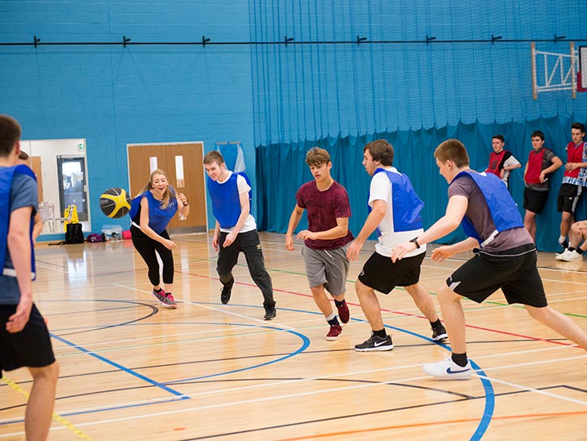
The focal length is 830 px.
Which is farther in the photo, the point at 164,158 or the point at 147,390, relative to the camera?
the point at 164,158

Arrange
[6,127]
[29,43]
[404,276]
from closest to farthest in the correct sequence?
[6,127] → [404,276] → [29,43]

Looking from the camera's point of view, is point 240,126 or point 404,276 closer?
point 404,276

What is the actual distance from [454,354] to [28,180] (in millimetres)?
2933

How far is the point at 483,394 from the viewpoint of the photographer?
4.96 m

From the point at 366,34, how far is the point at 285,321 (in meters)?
15.9

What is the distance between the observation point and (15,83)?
2097cm

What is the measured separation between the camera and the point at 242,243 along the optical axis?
8439 mm

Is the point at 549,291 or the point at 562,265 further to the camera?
the point at 562,265

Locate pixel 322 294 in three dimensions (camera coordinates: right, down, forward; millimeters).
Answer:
(249, 634, 7102)

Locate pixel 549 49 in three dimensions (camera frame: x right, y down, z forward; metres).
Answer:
(6.96, -4.63, 22.33)

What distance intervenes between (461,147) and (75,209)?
17.3 metres

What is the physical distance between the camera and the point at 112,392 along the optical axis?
18.0 ft

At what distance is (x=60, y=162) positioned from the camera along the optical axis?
21768 millimetres

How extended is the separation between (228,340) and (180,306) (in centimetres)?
242

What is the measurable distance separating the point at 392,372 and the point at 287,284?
5.53m

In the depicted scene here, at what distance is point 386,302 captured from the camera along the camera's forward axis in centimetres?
912

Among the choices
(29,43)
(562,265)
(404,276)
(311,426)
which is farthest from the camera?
(29,43)

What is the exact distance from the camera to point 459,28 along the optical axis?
2226 cm

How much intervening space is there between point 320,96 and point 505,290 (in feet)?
50.5

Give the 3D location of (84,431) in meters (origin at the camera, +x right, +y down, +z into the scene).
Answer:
(-1.15, 1.16, 4.56)

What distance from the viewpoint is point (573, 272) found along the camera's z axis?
10758 mm

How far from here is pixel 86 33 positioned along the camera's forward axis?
70.7ft
